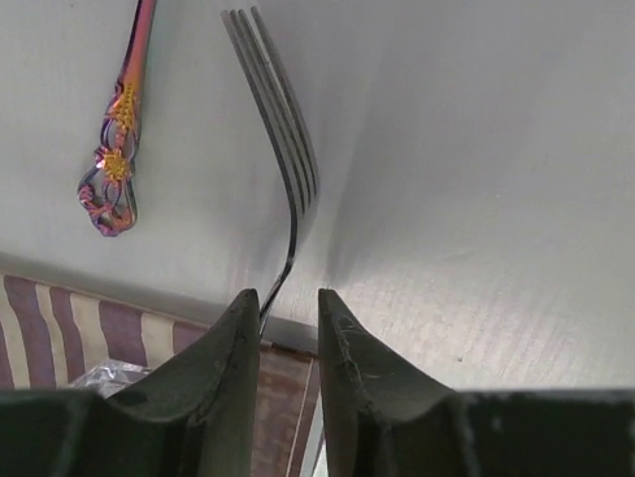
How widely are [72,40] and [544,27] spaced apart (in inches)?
4.71

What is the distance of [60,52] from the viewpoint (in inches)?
5.33

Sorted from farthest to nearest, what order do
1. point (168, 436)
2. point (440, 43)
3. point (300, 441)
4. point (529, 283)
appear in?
point (300, 441) > point (529, 283) > point (440, 43) > point (168, 436)

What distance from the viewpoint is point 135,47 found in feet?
0.421

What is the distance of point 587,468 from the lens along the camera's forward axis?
3.2 cm

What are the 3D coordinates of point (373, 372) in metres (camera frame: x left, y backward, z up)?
(-0.009, -0.086, -0.023)

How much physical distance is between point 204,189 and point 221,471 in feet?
0.307

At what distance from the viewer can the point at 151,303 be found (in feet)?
0.557

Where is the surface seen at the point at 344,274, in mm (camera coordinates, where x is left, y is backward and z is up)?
(-8, -154, -11)

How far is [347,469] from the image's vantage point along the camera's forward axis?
0.070 m

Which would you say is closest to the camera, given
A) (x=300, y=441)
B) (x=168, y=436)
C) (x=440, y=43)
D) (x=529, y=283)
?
(x=168, y=436)

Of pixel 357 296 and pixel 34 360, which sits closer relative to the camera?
pixel 357 296

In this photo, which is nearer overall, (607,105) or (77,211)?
(607,105)

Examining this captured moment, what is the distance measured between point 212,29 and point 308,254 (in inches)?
2.66

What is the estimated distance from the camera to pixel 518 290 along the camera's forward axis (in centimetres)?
14.7

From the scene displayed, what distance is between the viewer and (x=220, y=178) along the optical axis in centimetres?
14.5

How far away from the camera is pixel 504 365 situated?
0.160m

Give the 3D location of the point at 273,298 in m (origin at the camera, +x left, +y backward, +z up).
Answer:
(0.014, -0.160, -0.019)

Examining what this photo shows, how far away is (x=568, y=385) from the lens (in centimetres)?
15.9

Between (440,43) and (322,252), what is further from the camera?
(322,252)

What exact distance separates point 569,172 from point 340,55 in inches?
2.55

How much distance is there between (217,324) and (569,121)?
9.7cm

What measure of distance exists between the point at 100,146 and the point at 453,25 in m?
0.100
